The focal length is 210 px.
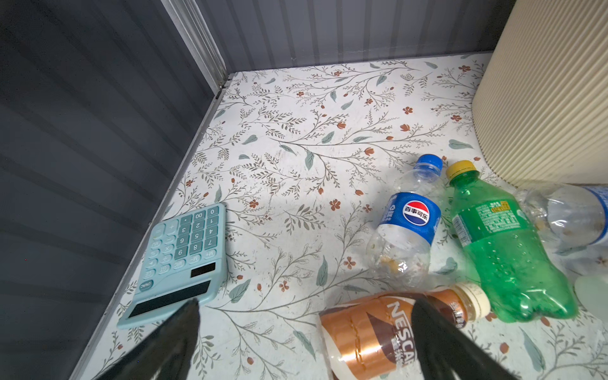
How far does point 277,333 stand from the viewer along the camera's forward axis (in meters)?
0.246

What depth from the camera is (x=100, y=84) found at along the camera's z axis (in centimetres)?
32.4

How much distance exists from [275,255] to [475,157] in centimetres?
31.4

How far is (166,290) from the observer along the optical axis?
26.3cm

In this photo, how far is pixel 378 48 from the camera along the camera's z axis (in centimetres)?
47.3

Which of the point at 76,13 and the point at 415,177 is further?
the point at 76,13

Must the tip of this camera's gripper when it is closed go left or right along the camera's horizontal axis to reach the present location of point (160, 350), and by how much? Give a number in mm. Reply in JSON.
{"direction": "left", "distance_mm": 46}

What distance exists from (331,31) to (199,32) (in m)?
0.300

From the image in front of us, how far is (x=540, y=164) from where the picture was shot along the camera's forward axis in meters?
0.237

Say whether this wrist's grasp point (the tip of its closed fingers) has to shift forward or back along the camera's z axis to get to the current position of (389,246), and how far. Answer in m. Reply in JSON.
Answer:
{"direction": "forward", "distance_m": 0.118}

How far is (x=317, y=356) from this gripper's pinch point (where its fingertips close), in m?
0.179

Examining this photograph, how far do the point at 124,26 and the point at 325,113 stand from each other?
36.2cm

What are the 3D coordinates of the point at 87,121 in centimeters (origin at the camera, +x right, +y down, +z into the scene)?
(-31.5, -9.3, 31.0)

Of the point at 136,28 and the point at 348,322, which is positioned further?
the point at 136,28

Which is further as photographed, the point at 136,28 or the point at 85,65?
the point at 136,28

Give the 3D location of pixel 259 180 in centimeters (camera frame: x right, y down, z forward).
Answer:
(-7.5, -1.5, 35.8)

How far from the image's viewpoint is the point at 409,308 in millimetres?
192

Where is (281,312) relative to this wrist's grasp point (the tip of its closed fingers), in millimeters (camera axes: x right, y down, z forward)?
(-26, 86, 162)

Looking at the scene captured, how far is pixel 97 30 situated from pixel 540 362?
65.5 cm

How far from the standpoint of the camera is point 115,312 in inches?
11.49

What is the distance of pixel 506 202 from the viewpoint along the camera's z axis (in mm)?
212

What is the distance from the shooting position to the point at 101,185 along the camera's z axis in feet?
1.089

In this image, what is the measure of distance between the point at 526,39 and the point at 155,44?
0.563 meters

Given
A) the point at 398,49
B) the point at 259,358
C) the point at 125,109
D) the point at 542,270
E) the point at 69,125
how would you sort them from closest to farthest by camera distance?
1. the point at 542,270
2. the point at 259,358
3. the point at 69,125
4. the point at 125,109
5. the point at 398,49

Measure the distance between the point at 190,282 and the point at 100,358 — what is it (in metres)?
0.147

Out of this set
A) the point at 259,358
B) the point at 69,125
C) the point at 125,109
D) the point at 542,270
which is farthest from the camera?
the point at 125,109

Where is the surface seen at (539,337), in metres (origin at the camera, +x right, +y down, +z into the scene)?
(0.227, 0.133, 0.205)
